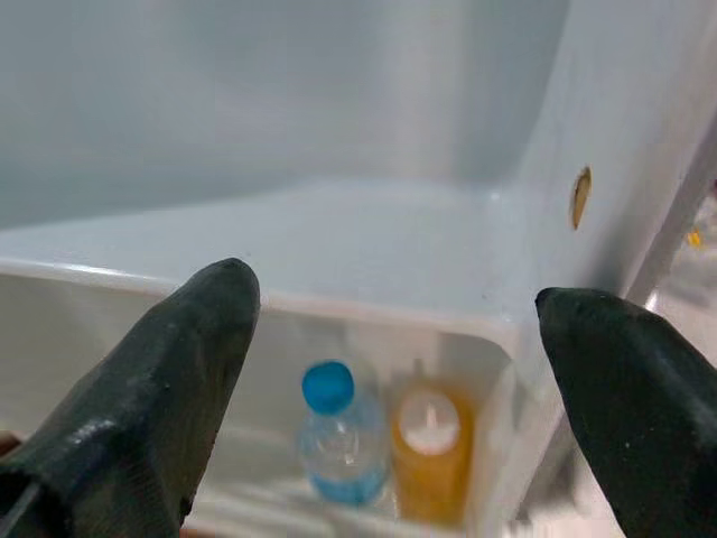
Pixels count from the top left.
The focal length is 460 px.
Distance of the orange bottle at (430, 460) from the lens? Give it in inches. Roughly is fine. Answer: 11 inches
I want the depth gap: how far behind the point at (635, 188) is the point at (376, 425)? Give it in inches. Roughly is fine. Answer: 8 inches
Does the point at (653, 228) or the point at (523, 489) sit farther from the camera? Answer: the point at (523, 489)
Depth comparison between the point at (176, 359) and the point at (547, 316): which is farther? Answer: the point at (547, 316)
